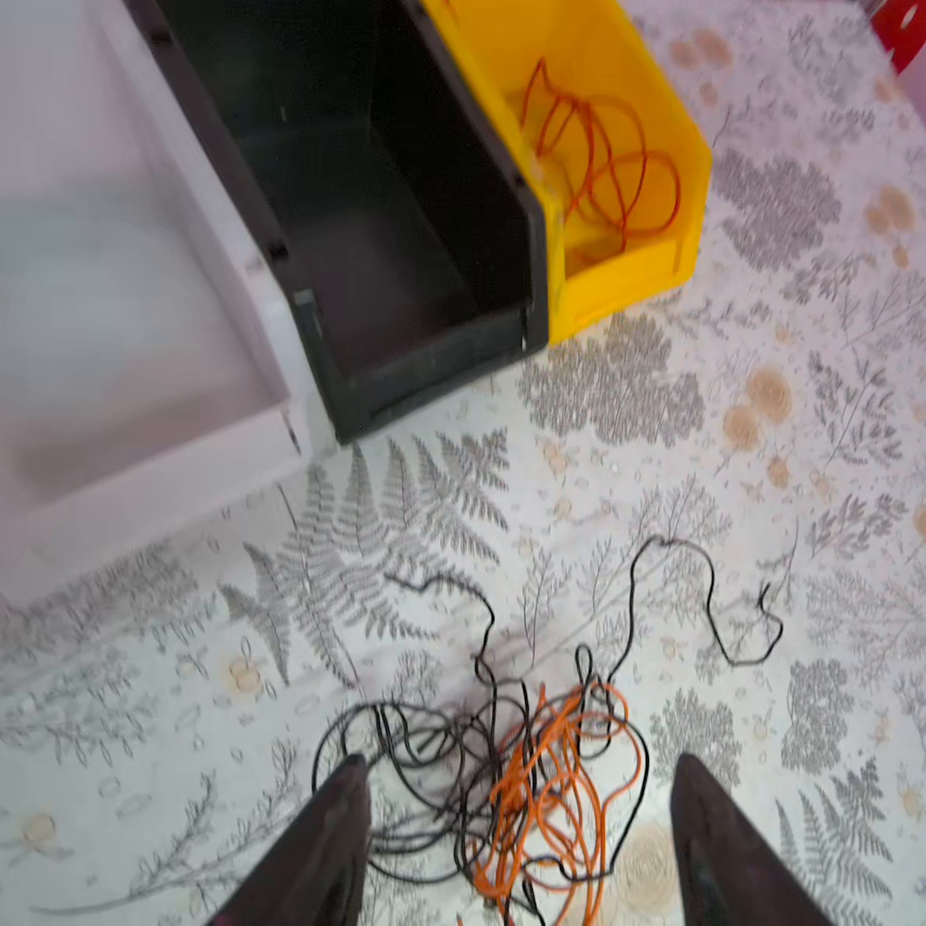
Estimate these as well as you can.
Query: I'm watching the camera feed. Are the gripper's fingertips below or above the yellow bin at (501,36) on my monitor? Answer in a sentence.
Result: The gripper's fingertips appear below the yellow bin at (501,36) in the image.
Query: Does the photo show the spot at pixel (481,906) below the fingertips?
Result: Yes.
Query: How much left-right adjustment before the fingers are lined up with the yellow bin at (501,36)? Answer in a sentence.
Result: I'd say 0.8 cm to the left.
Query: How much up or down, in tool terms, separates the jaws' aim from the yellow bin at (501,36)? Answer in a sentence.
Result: It's 17.2 cm up.
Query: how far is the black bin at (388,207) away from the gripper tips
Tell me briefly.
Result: 29.6 cm in a straight line.
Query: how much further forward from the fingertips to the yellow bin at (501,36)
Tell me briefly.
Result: About 32.3 cm along the axis.
